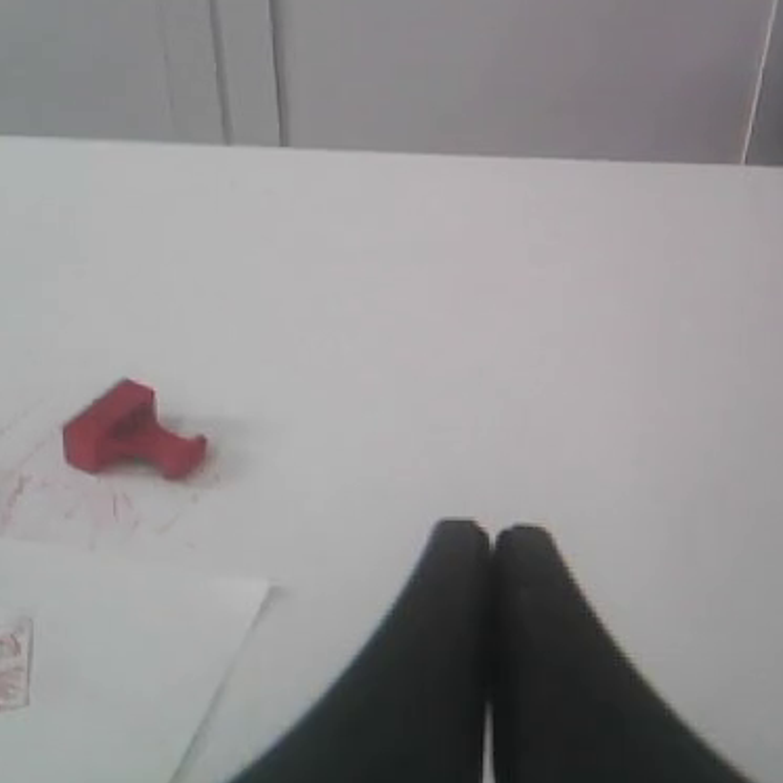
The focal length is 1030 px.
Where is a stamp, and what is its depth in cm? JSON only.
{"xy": [131, 435], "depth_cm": 46.9}
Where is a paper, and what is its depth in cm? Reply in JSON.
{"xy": [55, 681], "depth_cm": 37.2}
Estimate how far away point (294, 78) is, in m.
0.82
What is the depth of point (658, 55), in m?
0.80
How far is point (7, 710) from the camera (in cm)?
36.3
